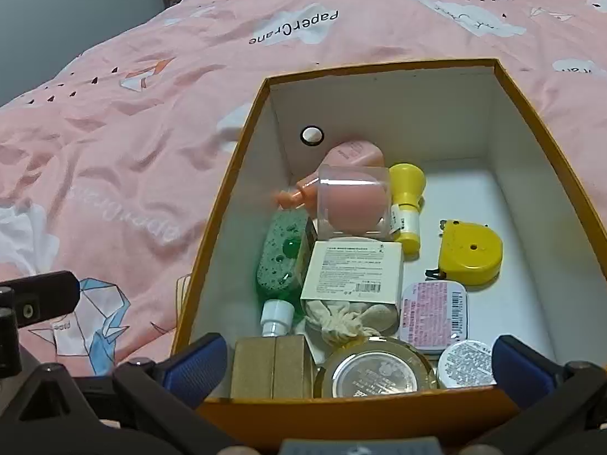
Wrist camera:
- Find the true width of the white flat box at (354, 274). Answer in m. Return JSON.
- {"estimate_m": 0.067}
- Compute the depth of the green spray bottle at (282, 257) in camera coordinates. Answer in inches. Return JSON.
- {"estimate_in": 11.6}
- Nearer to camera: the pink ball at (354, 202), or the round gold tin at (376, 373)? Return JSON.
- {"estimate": "round gold tin"}
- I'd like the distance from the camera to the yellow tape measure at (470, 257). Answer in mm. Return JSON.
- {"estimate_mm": 309}
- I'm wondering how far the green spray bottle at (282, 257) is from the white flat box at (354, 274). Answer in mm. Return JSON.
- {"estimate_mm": 53}
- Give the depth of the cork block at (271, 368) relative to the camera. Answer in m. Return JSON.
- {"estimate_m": 0.224}
